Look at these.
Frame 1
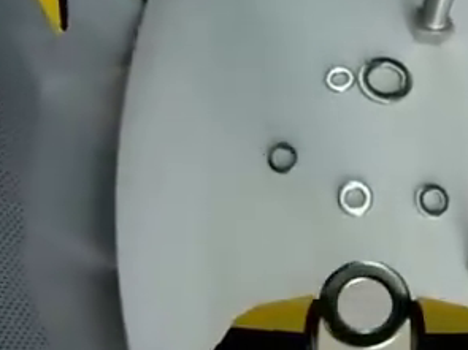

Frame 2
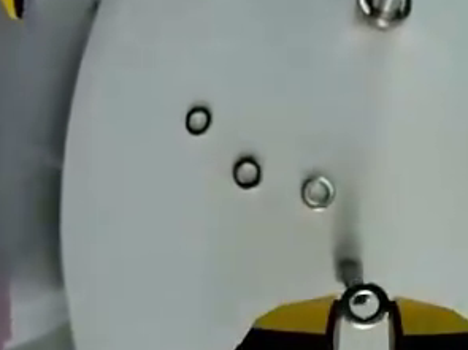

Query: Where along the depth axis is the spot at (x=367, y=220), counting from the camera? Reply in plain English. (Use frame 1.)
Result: It's about 16.4cm away.
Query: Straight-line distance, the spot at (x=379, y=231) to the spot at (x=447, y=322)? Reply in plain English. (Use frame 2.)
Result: It comes to 10.4cm.
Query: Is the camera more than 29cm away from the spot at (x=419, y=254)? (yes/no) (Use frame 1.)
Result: no
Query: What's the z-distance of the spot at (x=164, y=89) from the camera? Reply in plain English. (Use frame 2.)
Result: It's about 22.2cm away.
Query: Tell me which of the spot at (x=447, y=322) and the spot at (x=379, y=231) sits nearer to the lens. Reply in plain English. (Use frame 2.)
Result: Going with the spot at (x=447, y=322).
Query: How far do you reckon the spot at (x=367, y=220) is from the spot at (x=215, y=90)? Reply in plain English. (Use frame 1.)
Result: It's about 13.0cm.
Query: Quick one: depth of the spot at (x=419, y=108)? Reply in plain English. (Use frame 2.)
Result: Estimated at 17.6cm.
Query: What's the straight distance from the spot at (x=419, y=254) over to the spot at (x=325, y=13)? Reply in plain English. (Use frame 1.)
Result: Best guess: 18.1cm.
